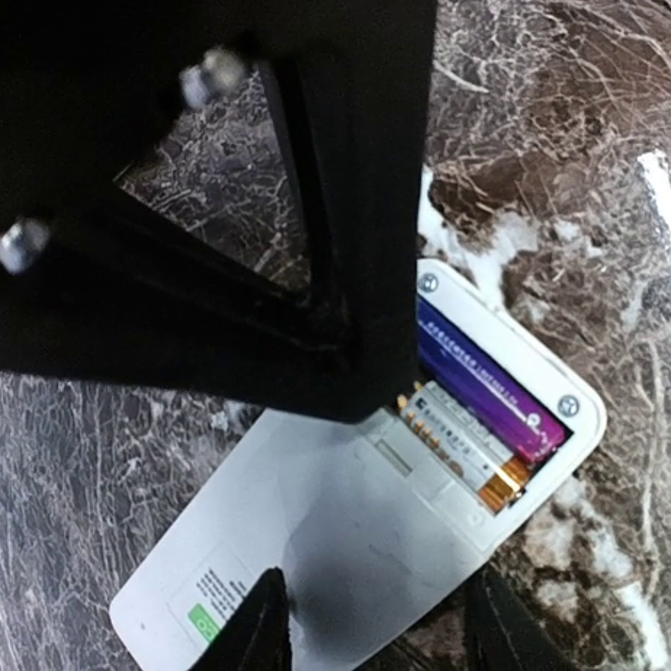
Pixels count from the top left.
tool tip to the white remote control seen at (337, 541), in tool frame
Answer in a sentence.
Getting the fingertips onto the white remote control seen at (337, 541) requires moving 0.9 cm to the left, 1.0 cm up and 0.5 cm forward.
